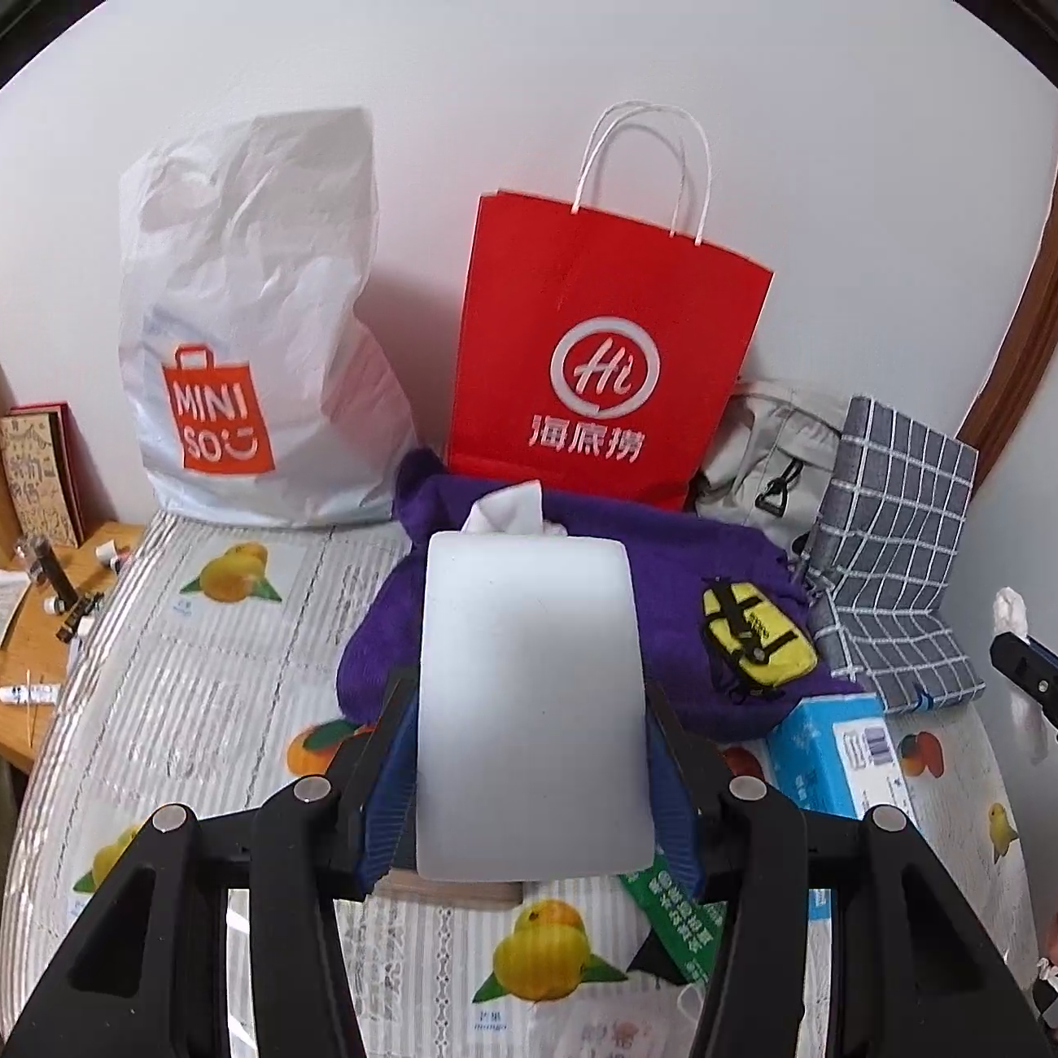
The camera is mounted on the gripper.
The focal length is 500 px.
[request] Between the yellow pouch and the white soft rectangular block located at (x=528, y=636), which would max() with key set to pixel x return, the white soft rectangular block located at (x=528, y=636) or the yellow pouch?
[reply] The yellow pouch.
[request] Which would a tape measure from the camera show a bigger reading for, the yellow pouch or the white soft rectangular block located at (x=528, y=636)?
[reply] The yellow pouch.
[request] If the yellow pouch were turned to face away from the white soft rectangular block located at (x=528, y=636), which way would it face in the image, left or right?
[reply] Right.
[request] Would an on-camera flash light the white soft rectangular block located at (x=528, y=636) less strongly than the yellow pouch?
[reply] No.
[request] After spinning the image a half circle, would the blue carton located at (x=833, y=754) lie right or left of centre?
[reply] Left.
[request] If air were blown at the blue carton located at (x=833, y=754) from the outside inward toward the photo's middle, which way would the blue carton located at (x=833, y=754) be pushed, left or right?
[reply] Left.
